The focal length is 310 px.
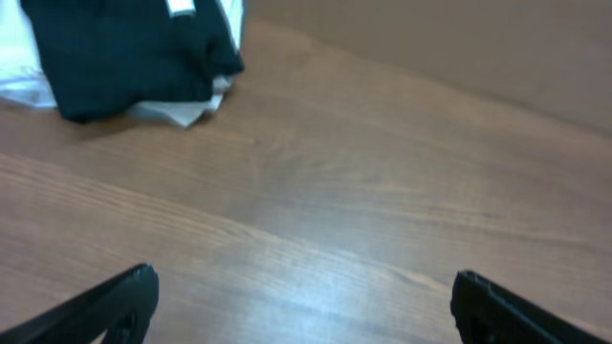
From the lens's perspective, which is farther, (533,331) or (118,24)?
(118,24)

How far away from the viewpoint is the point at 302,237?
38.0 centimetres

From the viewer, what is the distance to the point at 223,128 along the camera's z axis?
0.43 m

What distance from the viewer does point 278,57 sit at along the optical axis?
52.3 cm

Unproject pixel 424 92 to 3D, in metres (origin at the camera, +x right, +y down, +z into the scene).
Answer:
(0.210, -0.146, 0.558)

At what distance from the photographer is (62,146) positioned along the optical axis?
1.220 ft

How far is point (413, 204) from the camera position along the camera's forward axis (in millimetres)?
437

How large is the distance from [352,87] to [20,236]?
1.558 feet

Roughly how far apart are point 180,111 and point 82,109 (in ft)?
0.34

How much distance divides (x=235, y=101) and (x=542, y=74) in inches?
20.40

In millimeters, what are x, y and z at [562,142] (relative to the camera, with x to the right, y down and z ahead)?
(474, -56, 571)

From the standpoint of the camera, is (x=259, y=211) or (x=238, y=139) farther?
(x=238, y=139)

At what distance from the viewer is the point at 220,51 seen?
39.1 centimetres

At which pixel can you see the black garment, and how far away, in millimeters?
[125,48], 346 millimeters

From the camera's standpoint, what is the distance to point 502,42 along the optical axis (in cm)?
49.3

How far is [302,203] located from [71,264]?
25.7 centimetres

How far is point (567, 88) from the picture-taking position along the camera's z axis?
0.54 meters

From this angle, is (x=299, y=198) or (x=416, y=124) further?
(x=416, y=124)
